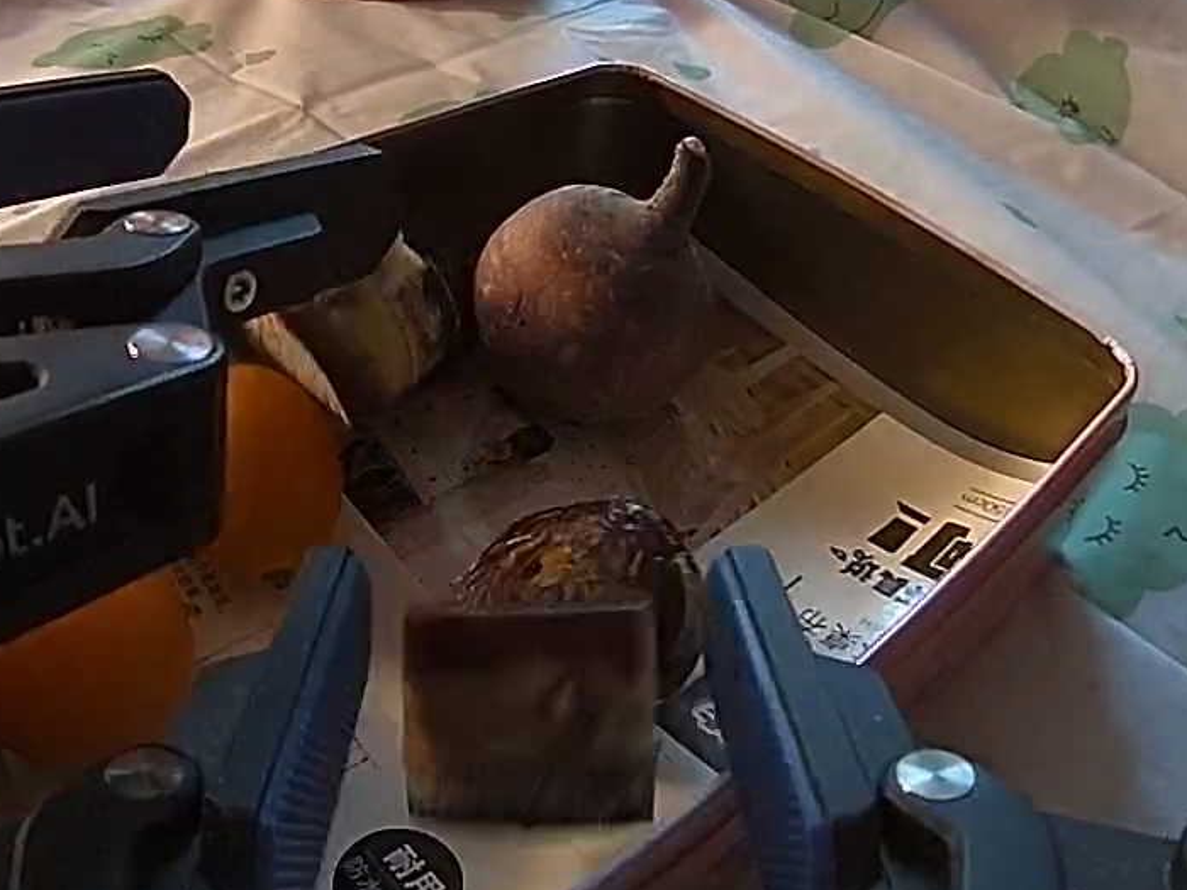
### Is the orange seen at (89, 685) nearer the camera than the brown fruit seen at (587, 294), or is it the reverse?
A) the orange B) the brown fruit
A) the orange

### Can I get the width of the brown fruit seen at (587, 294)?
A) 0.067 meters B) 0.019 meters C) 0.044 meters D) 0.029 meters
C) 0.044 meters

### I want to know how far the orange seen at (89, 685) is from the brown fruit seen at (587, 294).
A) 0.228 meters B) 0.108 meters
B) 0.108 meters

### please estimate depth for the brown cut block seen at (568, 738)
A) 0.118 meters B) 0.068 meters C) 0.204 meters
A) 0.118 meters

